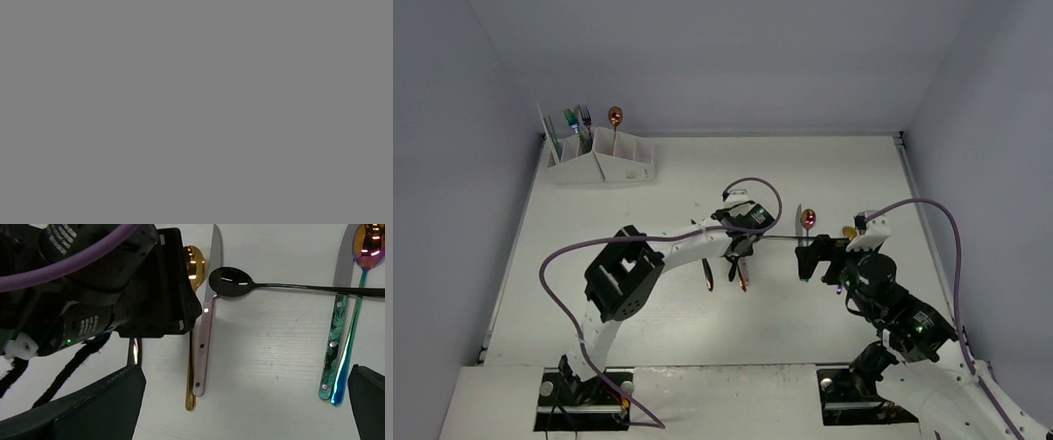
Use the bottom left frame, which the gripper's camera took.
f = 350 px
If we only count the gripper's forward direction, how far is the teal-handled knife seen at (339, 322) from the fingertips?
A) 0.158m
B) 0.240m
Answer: A
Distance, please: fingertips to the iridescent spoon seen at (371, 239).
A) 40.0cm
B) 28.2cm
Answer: B
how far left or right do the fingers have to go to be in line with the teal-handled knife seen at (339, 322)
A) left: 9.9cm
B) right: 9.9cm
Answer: B
